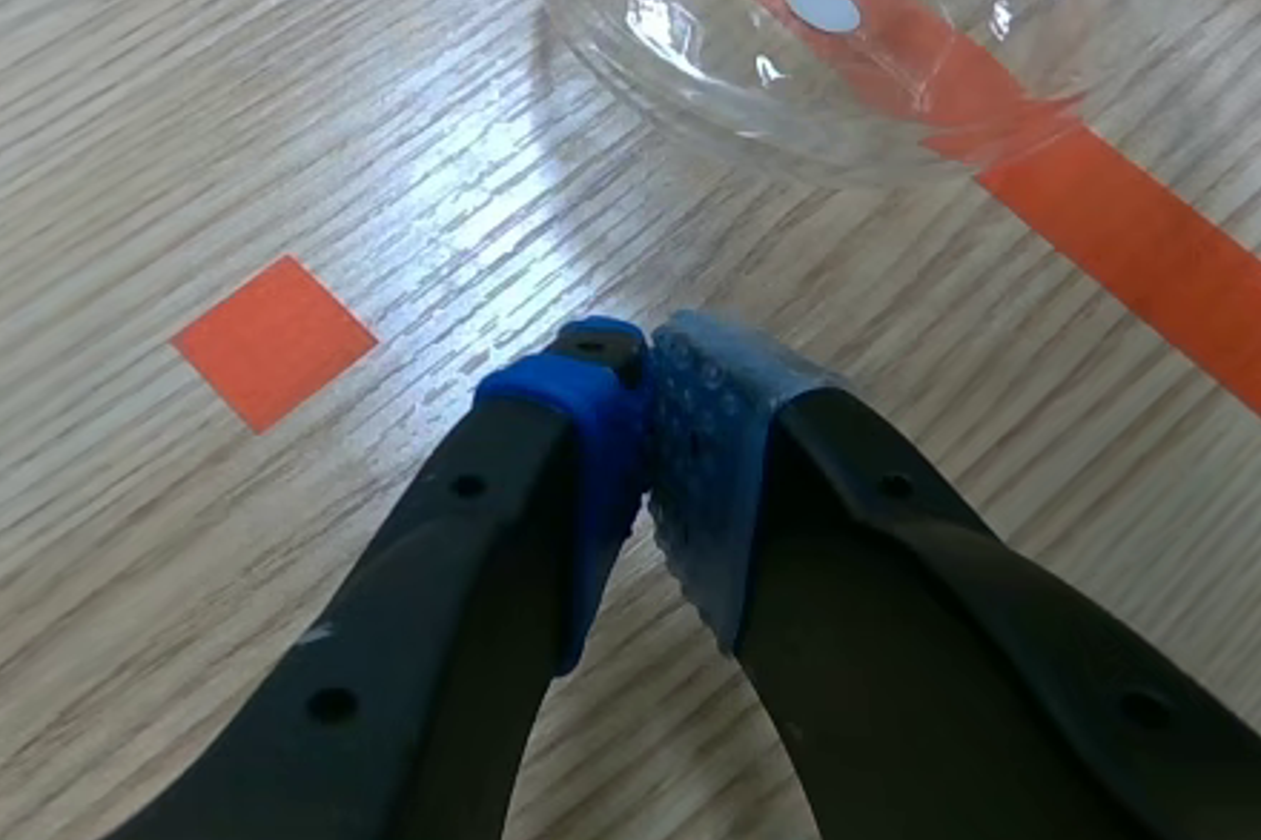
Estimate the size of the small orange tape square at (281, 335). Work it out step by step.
True size ≈ 2.0 cm
Edge pixels: (215, 388), (332, 295)
Apparent size = √((332 − 215)² + (388 − 295)²) = 149 px
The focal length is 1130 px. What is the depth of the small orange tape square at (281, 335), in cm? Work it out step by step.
Distance from the camera = focal length × true size ÷ apparent size = 1130 × 2.0 ÷ 149 = 15.2 cm
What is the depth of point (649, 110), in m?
0.168
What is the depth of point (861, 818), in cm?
9.0
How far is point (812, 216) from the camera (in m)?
0.159
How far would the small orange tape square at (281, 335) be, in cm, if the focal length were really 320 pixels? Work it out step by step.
Distance from the camera = focal length × true size ÷ apparent size = 320 × 2.0 ÷ 149 = 4.3 cm
